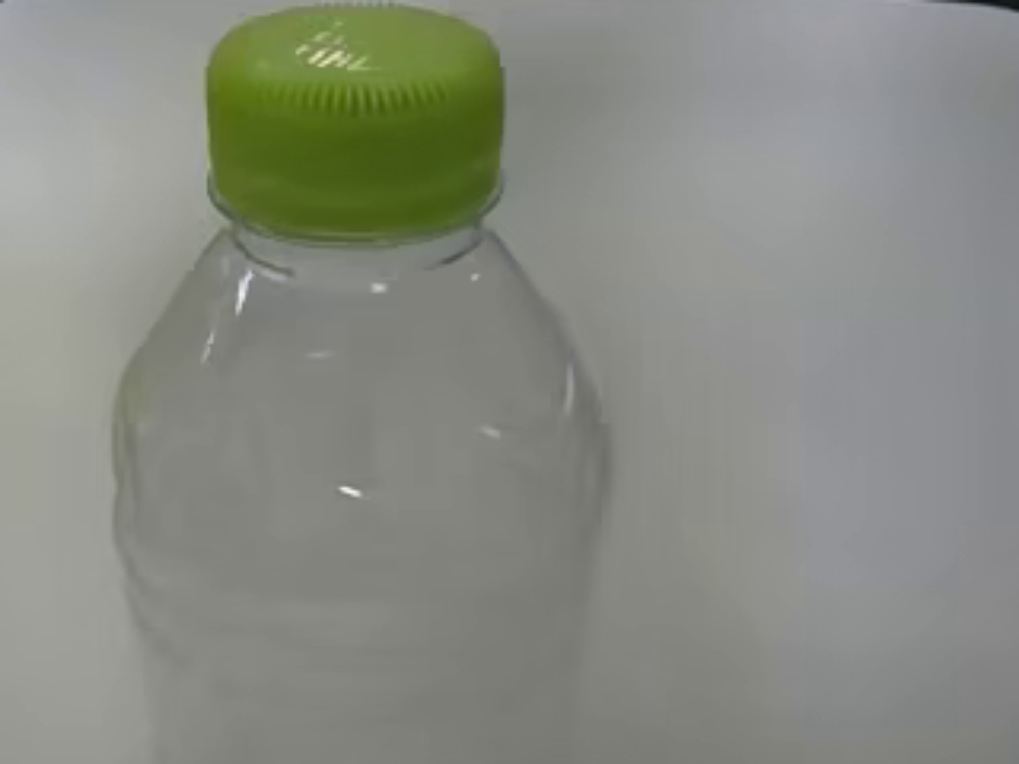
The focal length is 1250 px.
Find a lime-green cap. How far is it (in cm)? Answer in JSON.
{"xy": [345, 119], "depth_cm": 12.0}
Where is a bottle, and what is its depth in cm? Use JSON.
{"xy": [355, 514], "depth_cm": 14.1}
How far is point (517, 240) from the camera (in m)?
0.525
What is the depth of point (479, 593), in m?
0.148
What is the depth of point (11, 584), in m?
0.368
